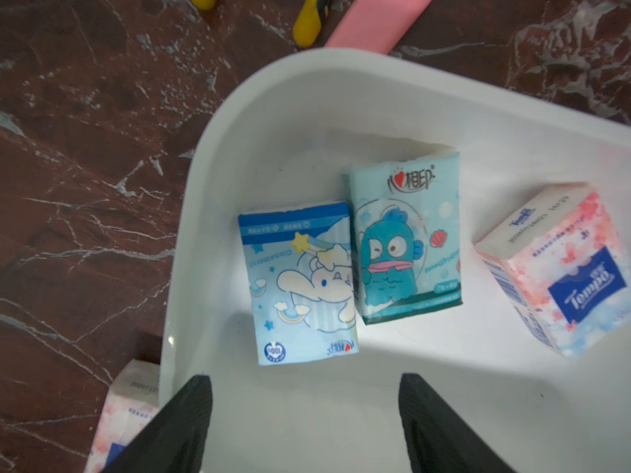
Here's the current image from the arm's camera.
Given the white storage box at pixel (295, 69) and the light blue packet at pixel (299, 285), the closer one to the gripper is the light blue packet.
Depth-wise, along the approach, the long pink bar at pixel (372, 21) lies in front of the fingers by 9.6 cm.
To center on the long pink bar at pixel (372, 21), the arm must translate right.
